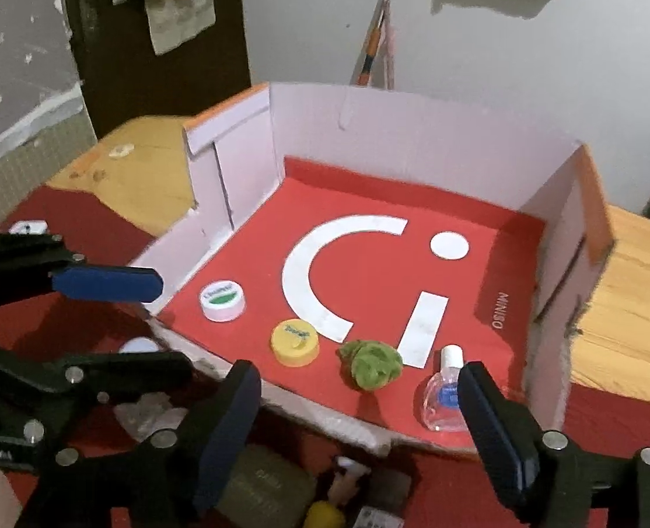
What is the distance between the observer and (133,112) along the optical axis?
1097 mm

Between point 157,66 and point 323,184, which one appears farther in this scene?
point 157,66

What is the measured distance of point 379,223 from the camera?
316 mm

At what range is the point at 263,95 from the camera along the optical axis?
0.30 meters

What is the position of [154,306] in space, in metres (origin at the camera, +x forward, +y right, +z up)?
(0.256, -0.132, -0.032)

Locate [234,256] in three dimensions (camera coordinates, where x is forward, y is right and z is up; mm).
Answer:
(298, -77, 6)

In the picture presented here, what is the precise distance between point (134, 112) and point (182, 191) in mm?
997

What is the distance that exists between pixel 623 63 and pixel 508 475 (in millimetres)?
1289

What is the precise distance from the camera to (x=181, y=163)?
448mm

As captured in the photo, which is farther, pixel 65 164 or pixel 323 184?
pixel 65 164

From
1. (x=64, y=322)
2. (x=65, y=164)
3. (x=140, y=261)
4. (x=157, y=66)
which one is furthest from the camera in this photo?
(x=157, y=66)

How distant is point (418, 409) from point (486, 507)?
2.88 inches

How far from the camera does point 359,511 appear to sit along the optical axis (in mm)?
141

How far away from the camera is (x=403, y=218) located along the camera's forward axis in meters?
0.32

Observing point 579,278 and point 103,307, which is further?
point 103,307

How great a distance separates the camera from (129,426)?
0.621 ft

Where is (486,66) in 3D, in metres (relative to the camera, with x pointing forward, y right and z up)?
(1.006, 0.535, 0.681)

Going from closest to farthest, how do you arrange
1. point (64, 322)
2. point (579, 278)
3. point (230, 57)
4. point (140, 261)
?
point (579, 278)
point (140, 261)
point (64, 322)
point (230, 57)

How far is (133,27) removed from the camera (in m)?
0.93

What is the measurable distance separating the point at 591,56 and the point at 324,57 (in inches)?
40.07

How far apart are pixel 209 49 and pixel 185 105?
0.27m

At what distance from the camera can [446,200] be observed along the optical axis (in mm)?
302

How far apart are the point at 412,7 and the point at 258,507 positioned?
136.0 cm
